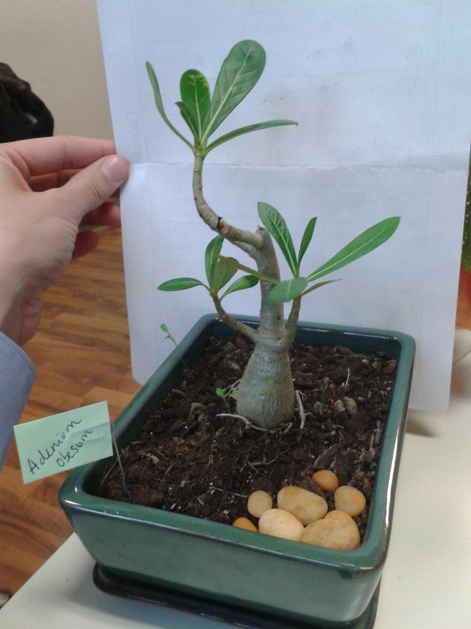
How far are the thick plant trunk at (272,329) and the glazed pot rim at (246,538) from each other? Give it in metres.
About 0.121 m
Let me check the distance from the spot at pixel (227,74) to the yellow pebble at (333,532). Give it in metres.
About 0.224 m
Need depth of the spot at pixel (227,74) from the camera. Give it in metres.
About 0.363 m
Compare the depth of the thick plant trunk at (272,329) and the yellow pebble at (333,532). Which is farther?
The thick plant trunk
Taking depth into account, what's the distance between the spot at pixel (227,440) and the spot at pixel (245,400)? Give it in metres.
About 0.025 m
Does the spot at pixel (227,440) lie farther from the camera than the glazed pot rim at (246,538)?
Yes
Quick one: depth of the spot at pixel (245,400)? Give it in metres.
About 0.417 m
Could you estimate how far the spot at pixel (201,373) is from the camera? Give it in metres.
About 0.468 m
